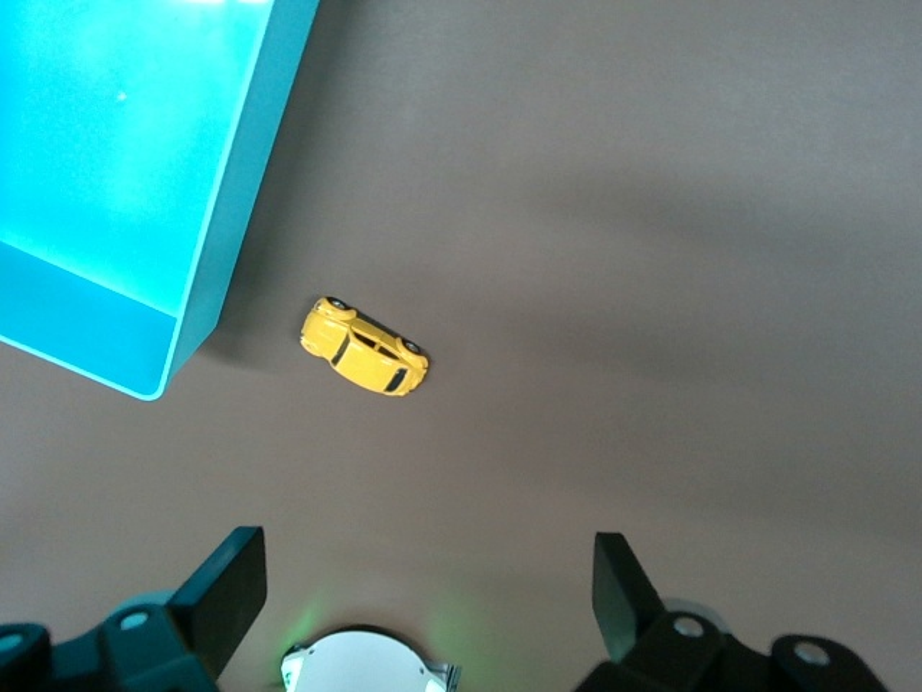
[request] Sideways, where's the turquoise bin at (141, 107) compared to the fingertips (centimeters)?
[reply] 22.5 centimeters left
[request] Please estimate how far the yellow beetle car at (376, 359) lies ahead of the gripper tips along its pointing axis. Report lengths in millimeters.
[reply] 280 millimeters
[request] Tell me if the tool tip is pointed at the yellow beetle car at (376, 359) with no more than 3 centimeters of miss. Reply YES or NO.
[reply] NO
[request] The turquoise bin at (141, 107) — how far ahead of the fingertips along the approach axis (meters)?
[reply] 0.256 meters
